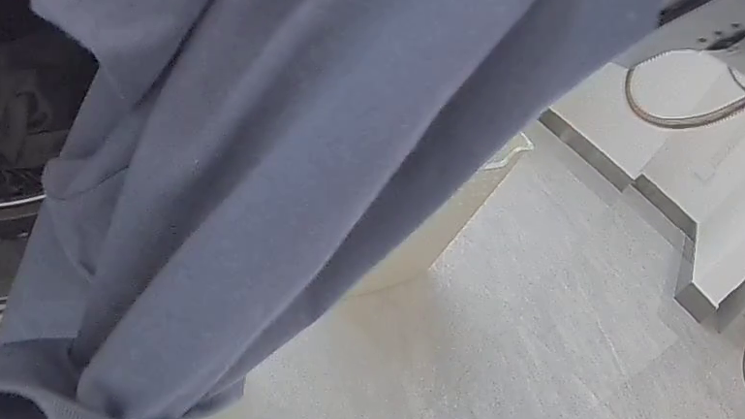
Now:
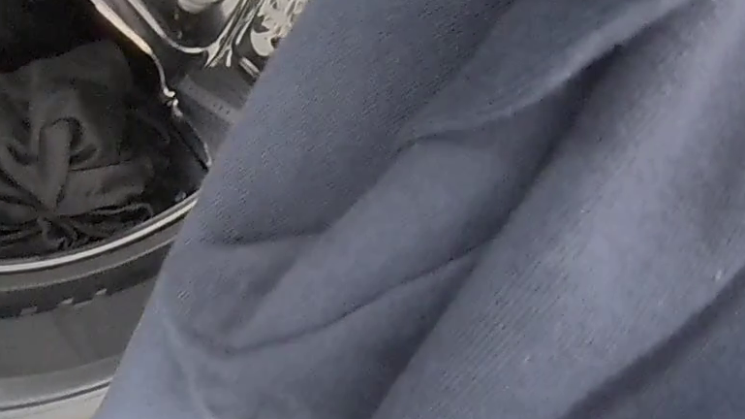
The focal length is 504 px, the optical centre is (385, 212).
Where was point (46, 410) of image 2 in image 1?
[5, 309]
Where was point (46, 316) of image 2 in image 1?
[9, 243]
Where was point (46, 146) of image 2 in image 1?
[9, 114]
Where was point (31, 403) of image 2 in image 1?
out of view
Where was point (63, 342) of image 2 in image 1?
[19, 260]
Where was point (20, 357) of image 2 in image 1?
out of view
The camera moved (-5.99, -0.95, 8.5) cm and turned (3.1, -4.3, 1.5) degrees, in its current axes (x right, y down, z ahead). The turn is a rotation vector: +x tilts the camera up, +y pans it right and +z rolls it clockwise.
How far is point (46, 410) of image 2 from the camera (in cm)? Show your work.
Same point in image 1: (5, 309)
Lens distortion: too large to triangulate
Estimated depth ≈ 19.8 cm
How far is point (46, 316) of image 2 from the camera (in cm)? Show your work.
Same point in image 1: (9, 243)
Lens distortion: too large to triangulate
Estimated depth ≈ 22.1 cm
